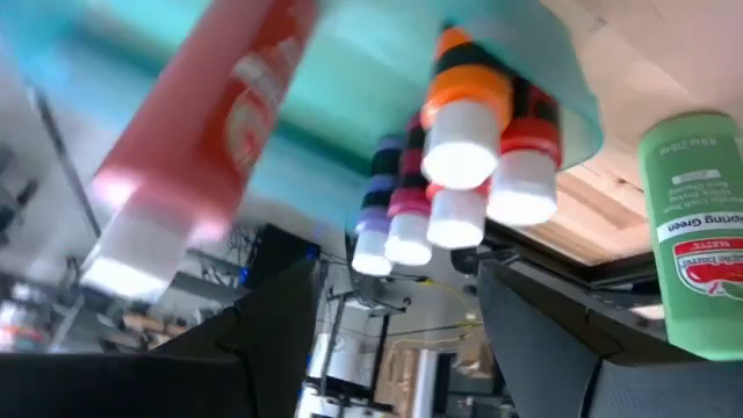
What is the position of the red bottle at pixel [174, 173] relative to the gripper's fingertip point, as x, y, z in mm with camera axes x right, y down, z forward?
Answer: (-79, -32, 19)
